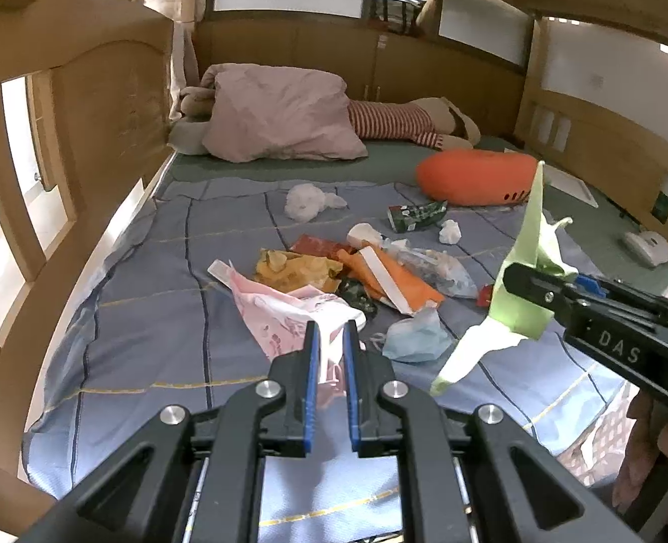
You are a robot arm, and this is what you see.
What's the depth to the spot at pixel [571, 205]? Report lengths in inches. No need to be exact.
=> about 35 inches
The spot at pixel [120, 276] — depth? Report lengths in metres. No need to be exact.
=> about 0.39 metres
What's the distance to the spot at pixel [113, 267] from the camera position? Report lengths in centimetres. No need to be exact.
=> about 40 centimetres
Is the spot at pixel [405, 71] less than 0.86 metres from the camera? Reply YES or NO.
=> NO
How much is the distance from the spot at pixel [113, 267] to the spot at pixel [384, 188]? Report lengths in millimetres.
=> about 609 millimetres
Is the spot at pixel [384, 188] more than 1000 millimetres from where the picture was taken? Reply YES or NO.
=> NO
